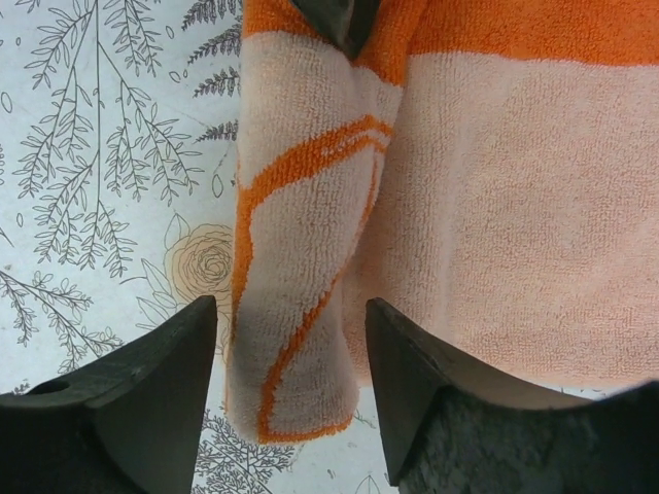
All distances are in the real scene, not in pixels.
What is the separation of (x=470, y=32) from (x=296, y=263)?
0.105 meters

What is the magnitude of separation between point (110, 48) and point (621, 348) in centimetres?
24.1

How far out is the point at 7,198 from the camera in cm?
17.4

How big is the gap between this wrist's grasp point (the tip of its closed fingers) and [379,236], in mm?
47

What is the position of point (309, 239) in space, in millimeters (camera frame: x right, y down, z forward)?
(-6, -2, 132)

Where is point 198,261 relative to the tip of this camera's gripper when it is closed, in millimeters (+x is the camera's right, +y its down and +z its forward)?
(-43, -13, 40)

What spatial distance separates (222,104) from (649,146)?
0.166 metres

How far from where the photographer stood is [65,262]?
18.2 cm

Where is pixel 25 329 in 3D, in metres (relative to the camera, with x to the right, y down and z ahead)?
(-0.134, 0.036, 0.184)

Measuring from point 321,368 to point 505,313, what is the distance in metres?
0.088

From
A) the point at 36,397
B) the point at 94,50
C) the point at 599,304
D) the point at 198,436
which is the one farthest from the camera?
the point at 599,304

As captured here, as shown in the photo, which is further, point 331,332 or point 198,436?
point 331,332

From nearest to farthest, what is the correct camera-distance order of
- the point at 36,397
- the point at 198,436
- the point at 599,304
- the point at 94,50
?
the point at 36,397 → the point at 198,436 → the point at 94,50 → the point at 599,304

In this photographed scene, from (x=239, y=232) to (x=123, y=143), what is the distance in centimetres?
7.9

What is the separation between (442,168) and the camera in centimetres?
17.0

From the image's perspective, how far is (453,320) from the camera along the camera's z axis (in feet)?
0.608

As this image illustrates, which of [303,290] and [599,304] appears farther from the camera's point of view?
[599,304]

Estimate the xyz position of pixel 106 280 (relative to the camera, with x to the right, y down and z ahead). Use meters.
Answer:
(-0.096, 0.014, 0.185)

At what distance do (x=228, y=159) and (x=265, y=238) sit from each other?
6.5 cm

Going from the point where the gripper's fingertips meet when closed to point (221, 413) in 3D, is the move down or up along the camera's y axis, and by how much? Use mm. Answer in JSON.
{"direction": "down", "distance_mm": 58}

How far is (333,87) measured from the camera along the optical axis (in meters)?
0.128

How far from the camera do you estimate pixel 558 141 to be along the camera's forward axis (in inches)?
6.98

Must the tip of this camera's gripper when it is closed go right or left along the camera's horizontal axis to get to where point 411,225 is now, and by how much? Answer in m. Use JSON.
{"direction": "right", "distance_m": 0.044}

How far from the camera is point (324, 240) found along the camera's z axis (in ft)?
0.438

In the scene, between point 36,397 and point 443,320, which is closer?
point 36,397

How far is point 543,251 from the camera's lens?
18.3 cm

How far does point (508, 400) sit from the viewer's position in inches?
2.63
